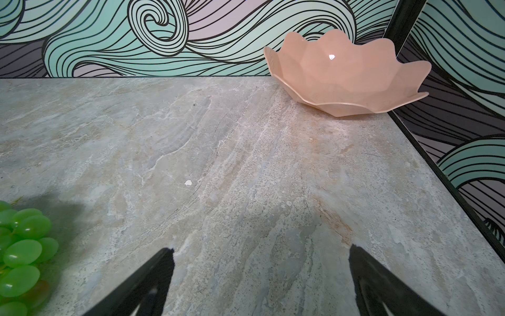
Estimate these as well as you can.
Which vertical adjustment, up or down in the camera picture, aims the jaws straight at the fruit bowl at 337,76?
up
How far away along the pointing direction is the fruit bowl at 337,76 from the gripper fingertips? [centimeters]
about 33.4 cm
Would a move to the left bring the gripper in line with the fruit bowl at 337,76? Write 1 for yes and 0 for no.
0
